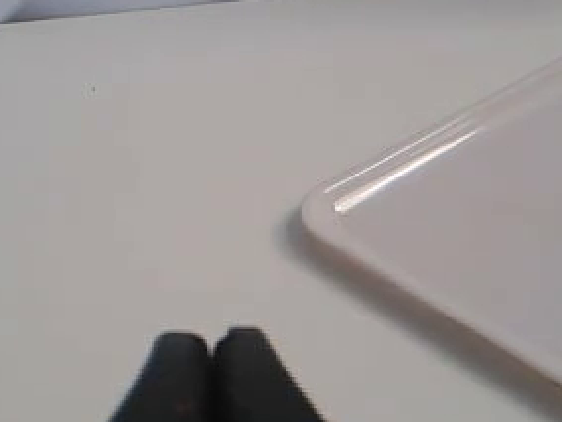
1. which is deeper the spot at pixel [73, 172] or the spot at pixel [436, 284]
spot at pixel [73, 172]
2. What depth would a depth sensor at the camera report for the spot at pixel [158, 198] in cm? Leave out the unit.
47.3
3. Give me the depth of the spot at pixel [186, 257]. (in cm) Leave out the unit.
43.0
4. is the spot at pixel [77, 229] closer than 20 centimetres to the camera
no
